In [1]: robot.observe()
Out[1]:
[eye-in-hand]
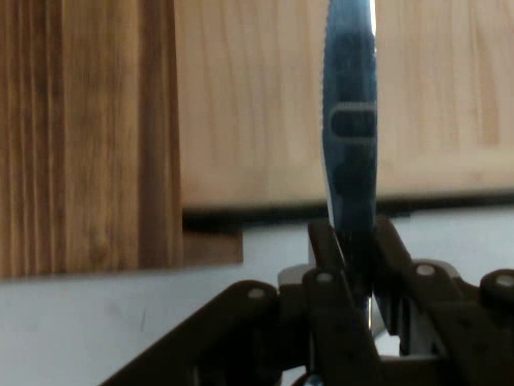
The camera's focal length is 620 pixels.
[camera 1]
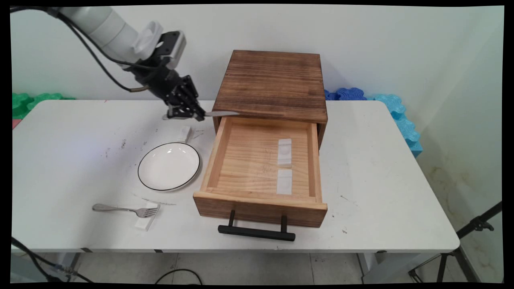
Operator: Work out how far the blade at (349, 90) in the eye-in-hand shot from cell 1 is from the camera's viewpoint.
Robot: 6.7in
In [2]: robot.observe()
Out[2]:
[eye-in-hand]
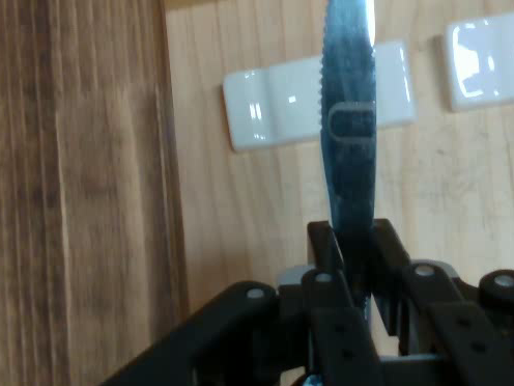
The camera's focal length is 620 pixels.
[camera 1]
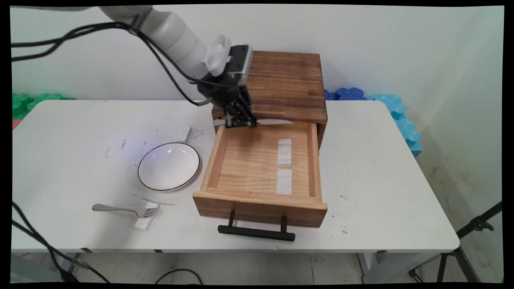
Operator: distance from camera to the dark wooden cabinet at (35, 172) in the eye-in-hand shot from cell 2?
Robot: 10.9in
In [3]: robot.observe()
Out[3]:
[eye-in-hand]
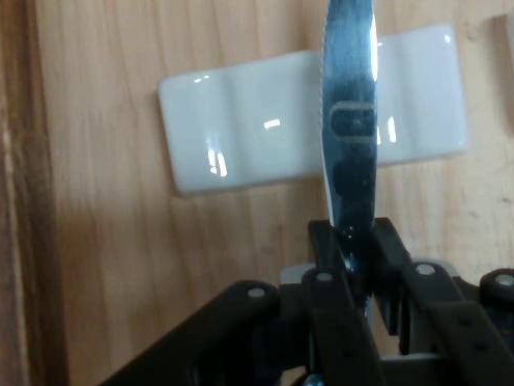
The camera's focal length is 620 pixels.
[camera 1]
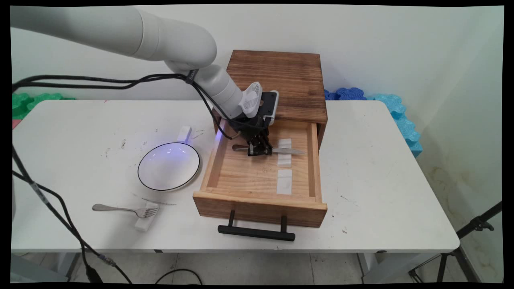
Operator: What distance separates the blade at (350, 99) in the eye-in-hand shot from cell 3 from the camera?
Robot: 6.8in
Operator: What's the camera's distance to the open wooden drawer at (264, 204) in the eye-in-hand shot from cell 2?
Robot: 14.2in
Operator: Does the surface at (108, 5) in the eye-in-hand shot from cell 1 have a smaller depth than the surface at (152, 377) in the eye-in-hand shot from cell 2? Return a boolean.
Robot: false
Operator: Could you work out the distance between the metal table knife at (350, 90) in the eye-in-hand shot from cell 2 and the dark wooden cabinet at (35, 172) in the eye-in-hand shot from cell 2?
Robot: 6.5in
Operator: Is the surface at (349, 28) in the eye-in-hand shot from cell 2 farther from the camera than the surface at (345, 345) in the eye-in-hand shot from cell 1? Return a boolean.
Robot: true
